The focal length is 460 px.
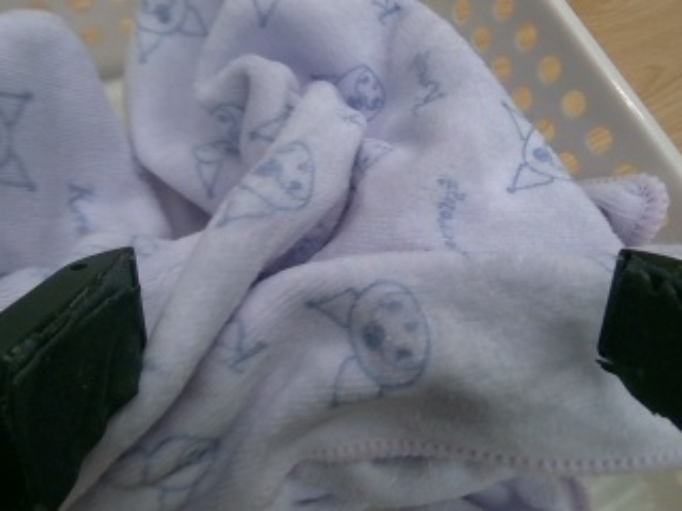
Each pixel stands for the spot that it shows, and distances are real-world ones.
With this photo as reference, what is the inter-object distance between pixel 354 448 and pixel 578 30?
0.149 m

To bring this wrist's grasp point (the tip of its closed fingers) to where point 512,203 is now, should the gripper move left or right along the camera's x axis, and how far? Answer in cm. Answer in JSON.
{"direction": "right", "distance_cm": 3.1}

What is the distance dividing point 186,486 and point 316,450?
26mm

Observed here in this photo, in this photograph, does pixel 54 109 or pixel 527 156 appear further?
pixel 54 109

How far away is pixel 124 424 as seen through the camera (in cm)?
8.0

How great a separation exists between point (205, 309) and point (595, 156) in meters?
0.144

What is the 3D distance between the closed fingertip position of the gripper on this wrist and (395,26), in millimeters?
77

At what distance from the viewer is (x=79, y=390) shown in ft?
0.219

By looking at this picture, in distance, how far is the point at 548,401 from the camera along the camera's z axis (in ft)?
0.292

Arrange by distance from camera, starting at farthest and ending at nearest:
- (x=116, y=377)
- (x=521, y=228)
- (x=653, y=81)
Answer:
1. (x=653, y=81)
2. (x=521, y=228)
3. (x=116, y=377)

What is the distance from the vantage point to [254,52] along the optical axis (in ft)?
0.452

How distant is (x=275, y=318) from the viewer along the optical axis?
0.285 feet

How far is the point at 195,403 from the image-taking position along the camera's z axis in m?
0.086

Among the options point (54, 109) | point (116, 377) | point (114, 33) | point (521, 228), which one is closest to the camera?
point (116, 377)

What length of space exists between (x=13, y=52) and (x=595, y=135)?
179mm

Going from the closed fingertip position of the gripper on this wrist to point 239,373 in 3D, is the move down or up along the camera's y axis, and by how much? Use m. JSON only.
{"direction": "down", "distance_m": 0.020}

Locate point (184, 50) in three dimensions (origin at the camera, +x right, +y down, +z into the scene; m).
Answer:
(-0.054, -0.071, 0.157)

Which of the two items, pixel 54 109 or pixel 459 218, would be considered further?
pixel 54 109

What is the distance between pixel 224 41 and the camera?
0.136 metres

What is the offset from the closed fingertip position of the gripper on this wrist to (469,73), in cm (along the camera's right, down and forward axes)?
(2.6, -4.7, 0.3)

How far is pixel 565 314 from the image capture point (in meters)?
0.086

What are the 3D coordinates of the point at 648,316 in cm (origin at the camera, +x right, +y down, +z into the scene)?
(5.1, 1.0, 7.8)

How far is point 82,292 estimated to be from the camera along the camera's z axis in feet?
0.225

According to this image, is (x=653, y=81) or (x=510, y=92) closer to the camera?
(x=510, y=92)

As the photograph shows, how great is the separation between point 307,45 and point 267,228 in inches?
2.99

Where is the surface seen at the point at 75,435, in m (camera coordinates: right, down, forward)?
(-0.039, 0.026, 0.066)

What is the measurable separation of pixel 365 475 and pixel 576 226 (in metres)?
0.069
